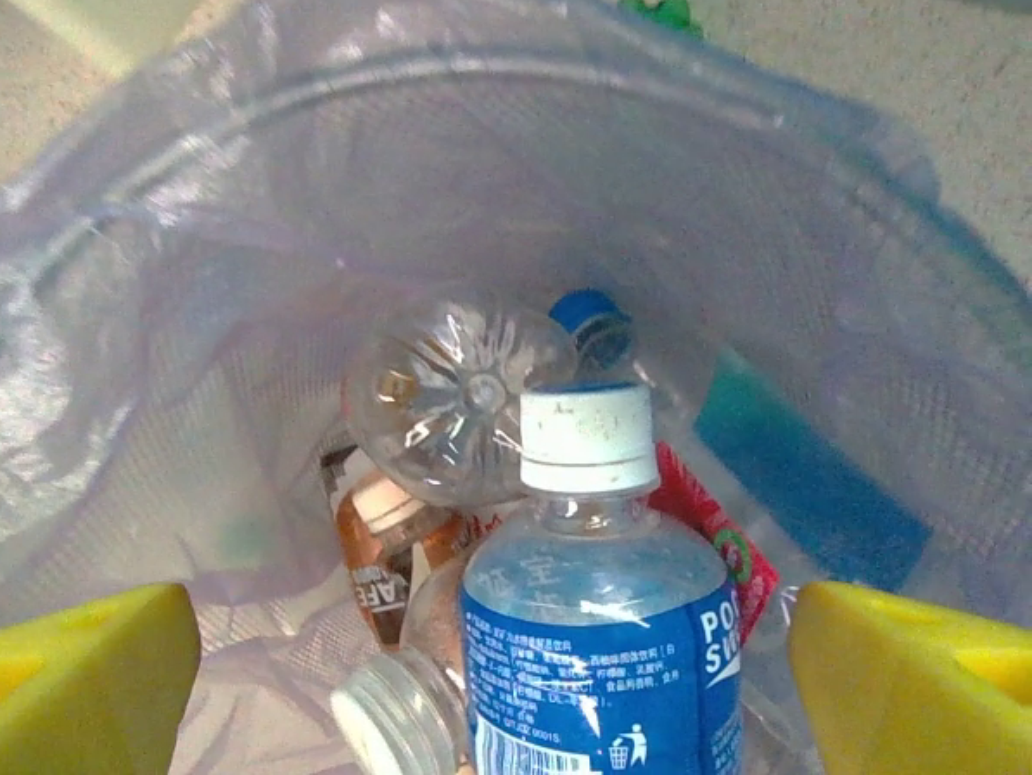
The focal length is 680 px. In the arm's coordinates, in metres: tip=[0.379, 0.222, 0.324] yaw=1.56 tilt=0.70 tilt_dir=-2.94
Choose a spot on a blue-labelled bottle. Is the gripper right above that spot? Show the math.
Blue-labelled bottle: at (590, 635)
Where the gripper would land: (531, 584)
Error right in the picture ≈ 0.012 m
Error up in the picture ≈ -0.009 m
Picture right, in the arm's axes = (cos(yaw), sin(yaw)) = (cos(1.56), sin(1.56)) = (0.011, 1.000)
Picture up, in the arm's axes = (-sin(yaw), cos(yaw)) = (-1.000, 0.011)
Move = error right · picture right + error up · picture up = 0.012 · (0.011, 1.000) + (-0.009) · (-1.000, 0.011) = (0.009, 0.012) m
New position = tip + move = (0.379, 0.222) + (0.009, 0.012) = (0.388, 0.234) m
Length of the move = √(0.009² + 0.012²) = 0.015 m
Lined up (within 0.02 m)? 0.015 < 0.02, so yes
